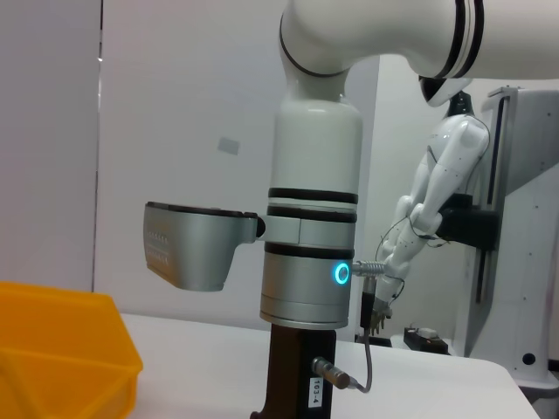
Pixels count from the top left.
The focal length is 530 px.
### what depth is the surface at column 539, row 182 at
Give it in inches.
The camera is 70.4 in from the surface at column 539, row 182.

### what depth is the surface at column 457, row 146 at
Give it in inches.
The camera is 68.2 in from the surface at column 457, row 146.

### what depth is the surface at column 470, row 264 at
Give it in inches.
The camera is 76.5 in from the surface at column 470, row 264.

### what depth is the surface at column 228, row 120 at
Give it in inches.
The camera is 29.5 in from the surface at column 228, row 120.

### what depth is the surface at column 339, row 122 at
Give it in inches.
The camera is 14.4 in from the surface at column 339, row 122.

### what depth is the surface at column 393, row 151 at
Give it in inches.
The camera is 90.6 in from the surface at column 393, row 151.

